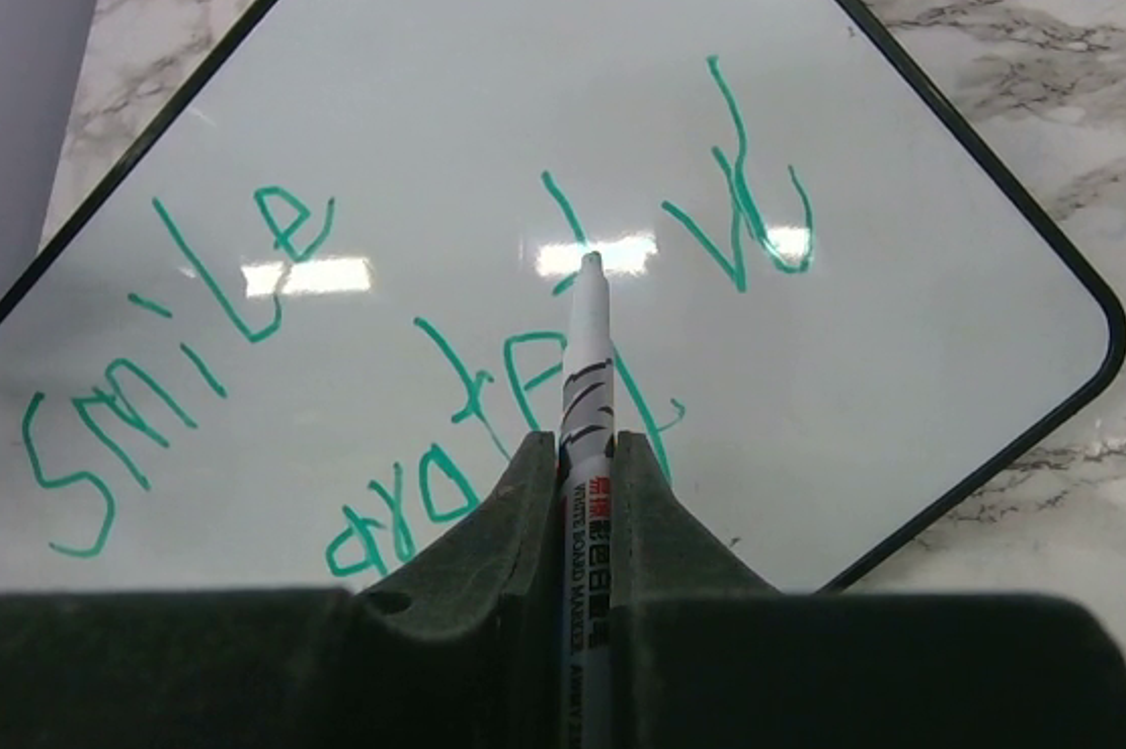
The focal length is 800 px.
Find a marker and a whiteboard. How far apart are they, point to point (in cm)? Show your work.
Marker: at (588, 361), depth ≈ 15.2 cm
Whiteboard: at (272, 363), depth ≈ 30.2 cm
Offset in the image plane ≈ 12.8 cm
Depth offset = 30.2 - 15.2 = 15.0 cm
Distance = √(offset in the image plane² + depth offset²) = √(12.8² + 15.0²) = 19.7 cm
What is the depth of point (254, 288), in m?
0.30
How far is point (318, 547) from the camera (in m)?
0.31
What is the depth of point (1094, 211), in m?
0.30
